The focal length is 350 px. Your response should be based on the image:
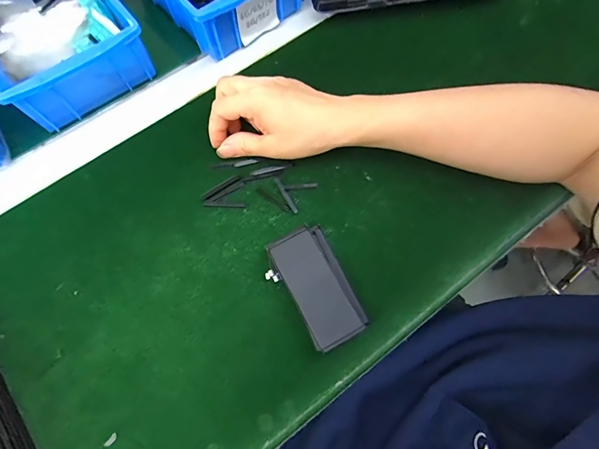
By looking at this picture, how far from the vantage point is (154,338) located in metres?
0.286

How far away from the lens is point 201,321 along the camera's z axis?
289 mm

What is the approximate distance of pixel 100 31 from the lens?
35.7cm

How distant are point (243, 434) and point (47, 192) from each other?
279 millimetres

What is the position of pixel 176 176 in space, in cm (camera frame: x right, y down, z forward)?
(-11.6, -4.5, 33.1)

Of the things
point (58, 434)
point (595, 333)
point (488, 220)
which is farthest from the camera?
point (488, 220)

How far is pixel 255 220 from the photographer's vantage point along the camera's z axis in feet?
1.046

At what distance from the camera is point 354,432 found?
14.47 inches

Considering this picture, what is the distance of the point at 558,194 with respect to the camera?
1.029ft

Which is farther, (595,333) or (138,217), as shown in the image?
(138,217)

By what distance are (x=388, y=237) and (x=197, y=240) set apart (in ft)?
0.557

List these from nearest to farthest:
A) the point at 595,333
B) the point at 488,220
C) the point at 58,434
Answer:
1. the point at 595,333
2. the point at 58,434
3. the point at 488,220

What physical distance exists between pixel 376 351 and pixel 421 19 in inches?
14.35

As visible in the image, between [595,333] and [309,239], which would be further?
[309,239]

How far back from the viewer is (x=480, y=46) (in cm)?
45.1

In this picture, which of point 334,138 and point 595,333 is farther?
point 334,138

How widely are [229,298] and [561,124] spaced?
305mm

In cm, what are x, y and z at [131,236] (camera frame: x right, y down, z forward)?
(-15.0, 1.1, 31.5)

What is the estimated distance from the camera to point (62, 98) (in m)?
0.329

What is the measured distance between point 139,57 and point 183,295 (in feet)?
0.779

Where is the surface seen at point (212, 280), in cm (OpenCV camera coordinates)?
(-7.4, 4.8, 30.0)

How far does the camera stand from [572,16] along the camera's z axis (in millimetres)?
397
